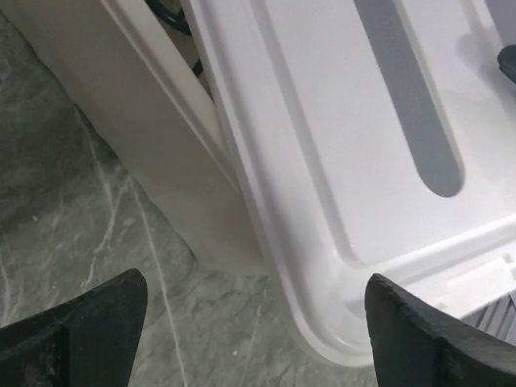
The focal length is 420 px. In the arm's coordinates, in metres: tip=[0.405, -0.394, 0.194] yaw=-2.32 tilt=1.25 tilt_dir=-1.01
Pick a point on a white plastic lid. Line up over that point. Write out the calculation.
White plastic lid: at (401, 186)
Spot straight below the gripper: (97, 311)
Offset right in the picture: about 0.079 m
Offset up in the picture: about 0.053 m
Picture right, in the arm's axes = (cos(yaw), sin(yaw)) = (cos(-2.32), sin(-2.32)) = (-0.681, -0.732)
Picture up, in the arm's axes = (-sin(yaw), cos(yaw)) = (0.732, -0.681)
Move = offset right * picture right + offset up * picture up = 0.079 * (-0.681, -0.732) + 0.053 * (0.732, -0.681) = (-0.015, -0.094) m
Goal = tip + move = (0.405, -0.394) + (-0.015, -0.094) = (0.390, -0.488) m
Distance to move = sqrt((-0.015)^2 + (-0.094)^2) = 0.095 m
Lined up already (within 0.02 m)? 0.095 >= 0.02, so no
